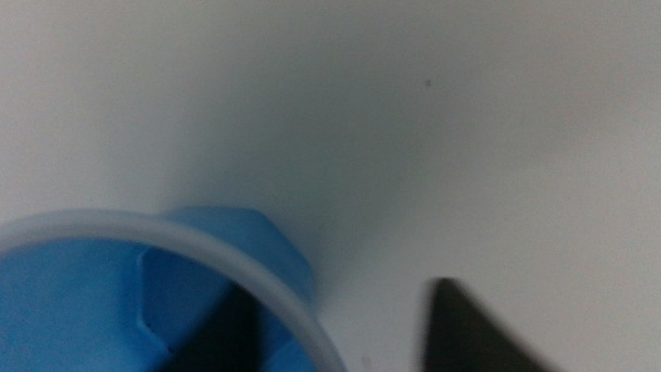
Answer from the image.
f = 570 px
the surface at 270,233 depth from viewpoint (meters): 0.150
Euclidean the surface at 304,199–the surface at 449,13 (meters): 0.060
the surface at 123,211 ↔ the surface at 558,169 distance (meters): 0.114
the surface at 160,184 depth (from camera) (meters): 0.150
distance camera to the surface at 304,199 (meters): 0.149
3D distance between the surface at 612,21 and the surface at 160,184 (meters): 0.122
